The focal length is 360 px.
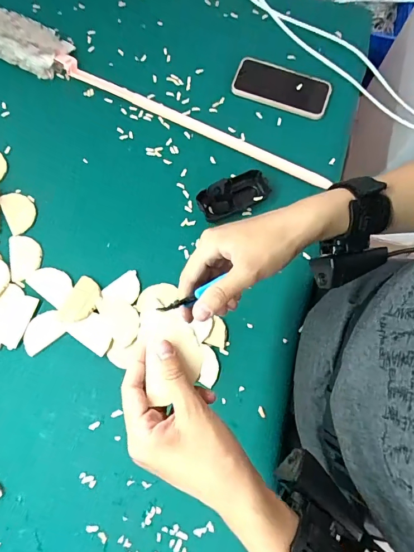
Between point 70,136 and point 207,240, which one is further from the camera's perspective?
point 70,136

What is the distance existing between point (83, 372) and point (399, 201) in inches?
16.41

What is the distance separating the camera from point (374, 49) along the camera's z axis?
1.24 metres

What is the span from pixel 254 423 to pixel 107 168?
1.437 feet

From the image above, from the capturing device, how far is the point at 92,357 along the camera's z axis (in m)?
0.48

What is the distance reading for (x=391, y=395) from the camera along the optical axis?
22.8 cm

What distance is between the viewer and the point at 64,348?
1.589ft

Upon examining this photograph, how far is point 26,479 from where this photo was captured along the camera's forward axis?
44.3cm

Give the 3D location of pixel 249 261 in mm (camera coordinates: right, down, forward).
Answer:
(33, -11, 278)

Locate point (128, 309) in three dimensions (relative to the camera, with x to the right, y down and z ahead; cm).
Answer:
(-10.8, 4.7, 50.1)

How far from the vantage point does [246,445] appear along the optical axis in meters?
0.45

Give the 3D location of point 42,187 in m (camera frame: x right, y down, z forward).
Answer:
(-0.255, -0.138, 0.563)

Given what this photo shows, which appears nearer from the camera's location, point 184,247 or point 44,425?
point 44,425

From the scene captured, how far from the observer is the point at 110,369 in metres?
0.48

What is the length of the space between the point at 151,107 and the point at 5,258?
13.16 inches

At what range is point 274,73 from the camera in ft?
2.05

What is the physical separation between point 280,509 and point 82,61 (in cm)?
71.0

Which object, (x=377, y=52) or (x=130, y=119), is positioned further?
(x=377, y=52)

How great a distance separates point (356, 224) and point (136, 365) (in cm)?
21.1

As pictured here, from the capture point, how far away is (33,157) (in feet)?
1.89

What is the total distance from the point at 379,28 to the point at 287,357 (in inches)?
59.61

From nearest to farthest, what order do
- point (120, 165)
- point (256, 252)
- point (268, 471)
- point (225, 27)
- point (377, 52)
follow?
point (256, 252) → point (268, 471) → point (120, 165) → point (225, 27) → point (377, 52)

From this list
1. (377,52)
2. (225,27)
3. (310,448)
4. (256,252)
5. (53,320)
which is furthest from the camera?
(377,52)
